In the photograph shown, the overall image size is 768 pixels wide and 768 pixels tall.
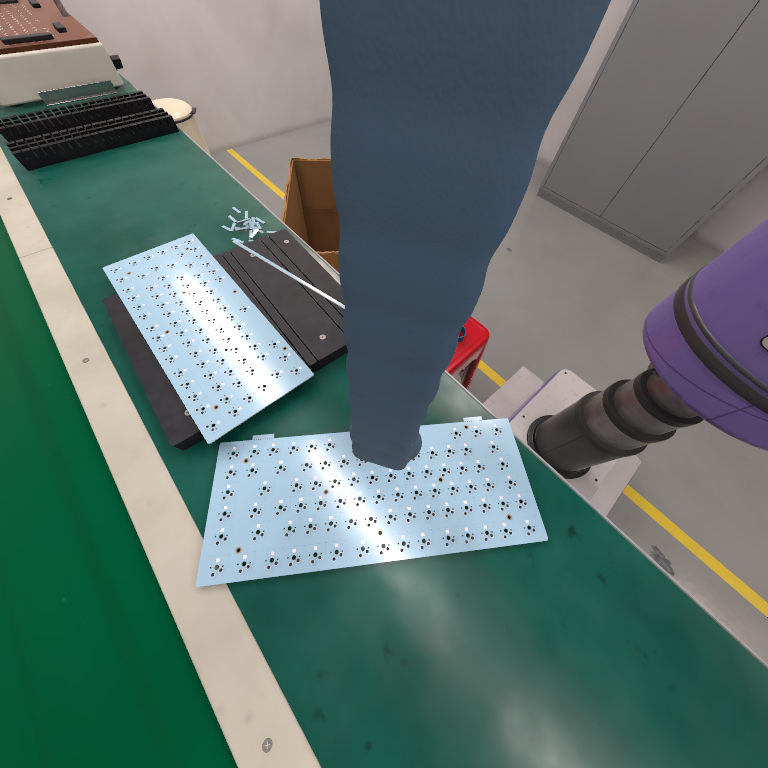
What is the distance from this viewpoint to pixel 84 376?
0.324 meters

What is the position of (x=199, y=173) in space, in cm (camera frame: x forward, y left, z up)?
(53.5, 35.7, 40.7)

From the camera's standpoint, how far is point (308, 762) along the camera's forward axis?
19.5 centimetres

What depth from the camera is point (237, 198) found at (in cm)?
50.4

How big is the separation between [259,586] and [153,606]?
0.090 metres

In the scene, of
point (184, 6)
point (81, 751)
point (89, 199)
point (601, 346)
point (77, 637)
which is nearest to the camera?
point (81, 751)

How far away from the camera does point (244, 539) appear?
253 millimetres

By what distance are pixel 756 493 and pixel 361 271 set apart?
1786 millimetres

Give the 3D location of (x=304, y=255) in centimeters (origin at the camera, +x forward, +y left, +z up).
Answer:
(41.5, 11.9, 19.2)

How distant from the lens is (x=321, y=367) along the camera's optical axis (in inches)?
13.55

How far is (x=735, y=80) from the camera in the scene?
3.835 feet

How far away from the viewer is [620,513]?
99.3 cm

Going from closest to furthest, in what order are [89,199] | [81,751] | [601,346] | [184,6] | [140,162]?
[81,751]
[89,199]
[140,162]
[601,346]
[184,6]

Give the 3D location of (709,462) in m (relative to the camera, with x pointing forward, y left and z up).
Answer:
(1.101, -1.294, -0.312)

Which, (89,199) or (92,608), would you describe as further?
(89,199)

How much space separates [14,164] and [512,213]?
935mm

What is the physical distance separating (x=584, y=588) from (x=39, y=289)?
2.426ft

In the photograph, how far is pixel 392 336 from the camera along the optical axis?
79mm

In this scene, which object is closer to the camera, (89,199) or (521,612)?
(521,612)

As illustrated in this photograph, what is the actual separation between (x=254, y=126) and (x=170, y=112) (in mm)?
776

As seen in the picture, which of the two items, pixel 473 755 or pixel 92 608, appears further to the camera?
pixel 92 608

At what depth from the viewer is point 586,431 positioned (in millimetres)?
646

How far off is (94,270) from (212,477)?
1.246ft
